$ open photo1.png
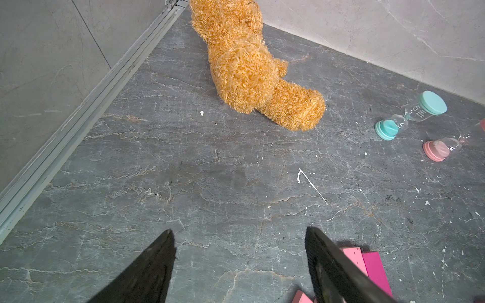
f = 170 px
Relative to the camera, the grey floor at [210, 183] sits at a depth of 265 millimetres.
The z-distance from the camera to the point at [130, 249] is 216 millimetres.
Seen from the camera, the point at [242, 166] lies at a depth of 285 millimetres.
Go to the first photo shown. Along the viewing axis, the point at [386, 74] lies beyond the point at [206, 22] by 215 millimetres.
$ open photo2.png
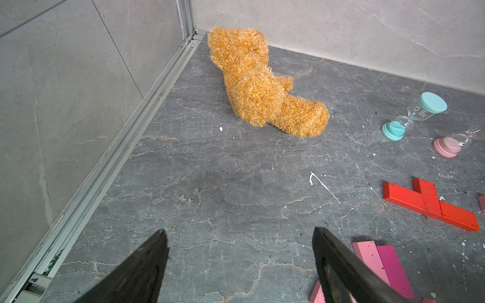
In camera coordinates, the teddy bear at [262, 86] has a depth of 210 millimetres.
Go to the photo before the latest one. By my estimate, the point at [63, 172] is 241 millimetres from the camera.
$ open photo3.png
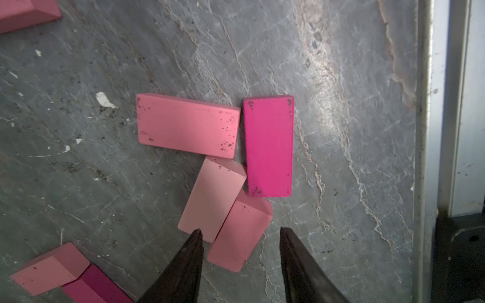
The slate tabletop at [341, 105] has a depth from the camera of 106 millimetres.
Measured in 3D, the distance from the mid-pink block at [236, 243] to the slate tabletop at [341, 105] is 118 millimetres.
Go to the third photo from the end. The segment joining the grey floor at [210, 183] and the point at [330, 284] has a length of 216 millimetres.
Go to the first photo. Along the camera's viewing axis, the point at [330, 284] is 67 millimetres out.
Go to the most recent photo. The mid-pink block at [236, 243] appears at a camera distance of 130 millimetres.
